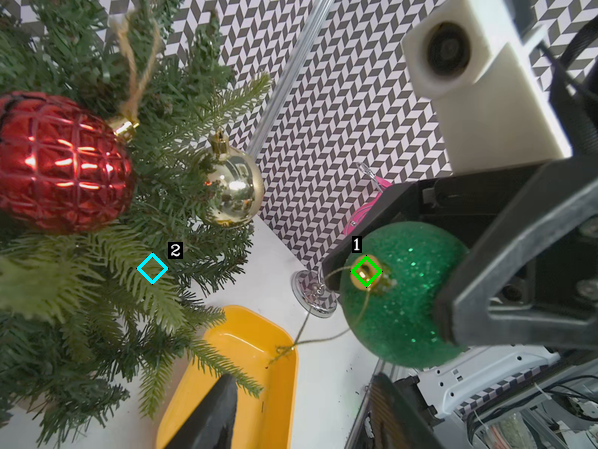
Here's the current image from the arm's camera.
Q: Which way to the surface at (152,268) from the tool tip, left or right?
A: left
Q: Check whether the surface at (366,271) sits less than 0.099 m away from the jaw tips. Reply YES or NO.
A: YES
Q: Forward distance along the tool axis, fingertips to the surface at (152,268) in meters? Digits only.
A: 0.052
